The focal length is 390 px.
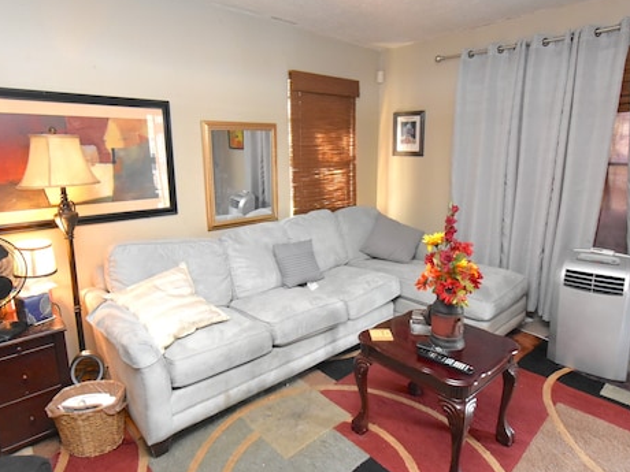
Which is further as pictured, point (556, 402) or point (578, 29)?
point (578, 29)

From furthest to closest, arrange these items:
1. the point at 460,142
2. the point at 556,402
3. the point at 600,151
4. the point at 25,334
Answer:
the point at 460,142 → the point at 600,151 → the point at 556,402 → the point at 25,334

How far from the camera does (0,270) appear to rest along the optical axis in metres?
1.92

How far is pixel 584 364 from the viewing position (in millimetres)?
2594

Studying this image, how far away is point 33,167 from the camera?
6.62 ft

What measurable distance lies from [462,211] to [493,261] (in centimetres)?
54

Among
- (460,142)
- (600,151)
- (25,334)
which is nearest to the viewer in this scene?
(25,334)

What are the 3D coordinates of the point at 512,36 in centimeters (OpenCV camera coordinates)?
(163, -165, 319)

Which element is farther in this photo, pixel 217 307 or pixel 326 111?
pixel 326 111

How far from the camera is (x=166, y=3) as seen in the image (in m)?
2.61

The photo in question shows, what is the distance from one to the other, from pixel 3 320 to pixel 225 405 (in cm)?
122

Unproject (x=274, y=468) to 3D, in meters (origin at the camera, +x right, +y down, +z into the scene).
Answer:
(-0.19, 1.09, 1.84)

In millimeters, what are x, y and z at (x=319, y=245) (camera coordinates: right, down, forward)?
(42, 79, 3306)

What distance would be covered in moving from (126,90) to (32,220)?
3.27 feet

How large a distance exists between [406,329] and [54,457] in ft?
6.16

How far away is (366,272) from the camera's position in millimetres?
3143

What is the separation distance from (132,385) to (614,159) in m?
3.52

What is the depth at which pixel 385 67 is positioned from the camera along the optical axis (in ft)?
13.6

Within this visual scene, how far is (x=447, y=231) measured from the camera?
1.86 meters

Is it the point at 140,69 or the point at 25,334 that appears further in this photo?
the point at 140,69

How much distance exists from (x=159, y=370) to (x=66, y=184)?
1086 millimetres

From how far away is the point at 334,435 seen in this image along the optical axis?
6.70 ft

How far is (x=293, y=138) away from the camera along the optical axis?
3509 mm
